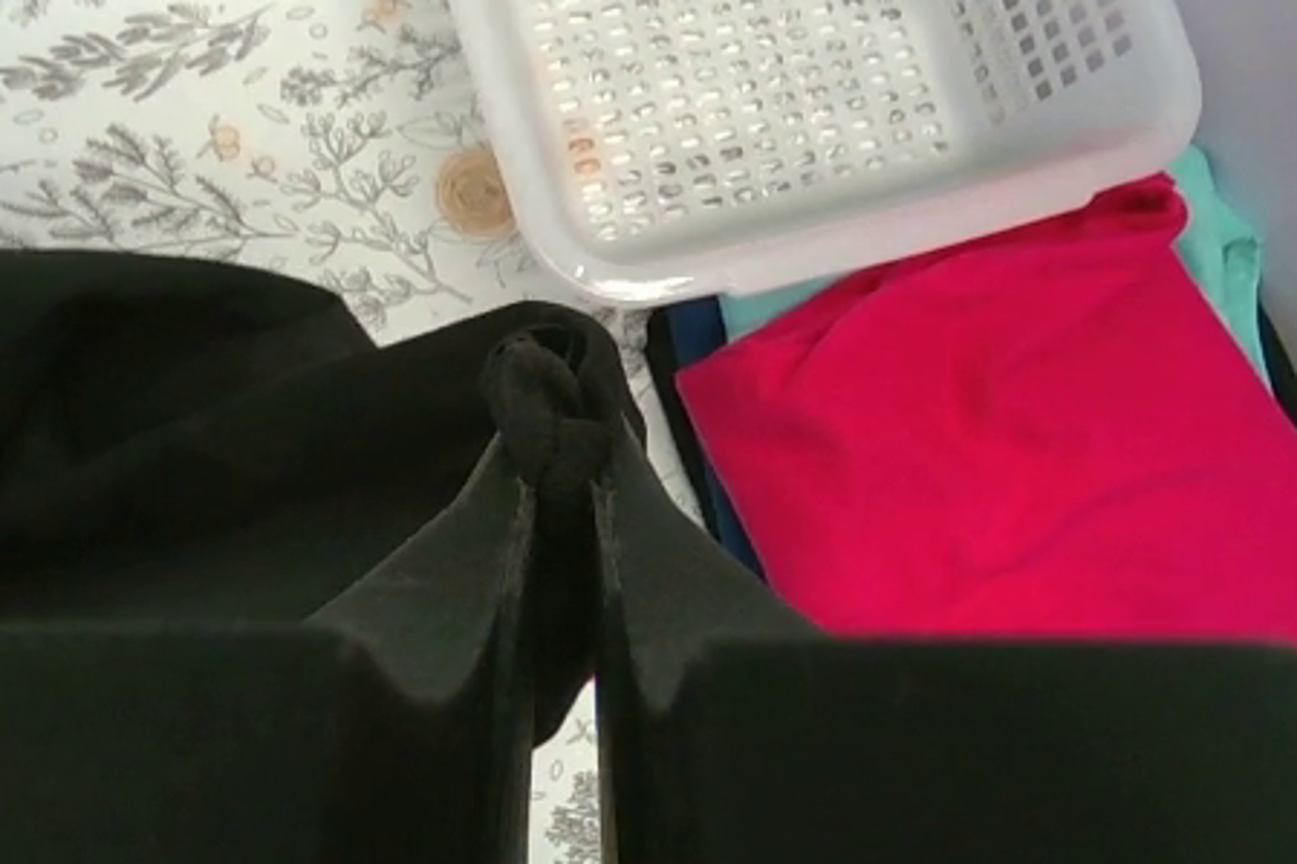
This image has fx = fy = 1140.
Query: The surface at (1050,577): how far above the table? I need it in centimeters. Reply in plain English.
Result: The surface at (1050,577) is 6.4 cm above the table.
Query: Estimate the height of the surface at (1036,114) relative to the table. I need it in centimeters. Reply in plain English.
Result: Measured up from the table, the surface at (1036,114) is at 4.2 cm.
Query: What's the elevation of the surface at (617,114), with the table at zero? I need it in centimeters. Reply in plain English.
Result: The surface at (617,114) is 0.0 cm above the table.
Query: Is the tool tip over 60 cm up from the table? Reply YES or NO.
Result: NO.
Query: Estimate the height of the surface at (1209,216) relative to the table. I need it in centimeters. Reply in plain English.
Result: Relative to the table, the height of the surface at (1209,216) is 5.6 cm.
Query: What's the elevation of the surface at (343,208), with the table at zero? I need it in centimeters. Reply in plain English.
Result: Relative to the table, the height of the surface at (343,208) is 0.0 cm.
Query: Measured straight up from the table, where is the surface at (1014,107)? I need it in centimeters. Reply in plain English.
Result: The surface at (1014,107) is 3.1 cm above the table.
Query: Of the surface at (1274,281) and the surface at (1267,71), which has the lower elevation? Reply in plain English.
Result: Of the surface at (1274,281) and the surface at (1267,71), the surface at (1274,281) is lower.
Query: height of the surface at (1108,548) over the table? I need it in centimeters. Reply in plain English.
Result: Relative to the table, the height of the surface at (1108,548) is 7.0 cm.
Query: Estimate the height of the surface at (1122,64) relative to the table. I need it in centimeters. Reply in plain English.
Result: The surface at (1122,64) is 8.6 cm above the table.
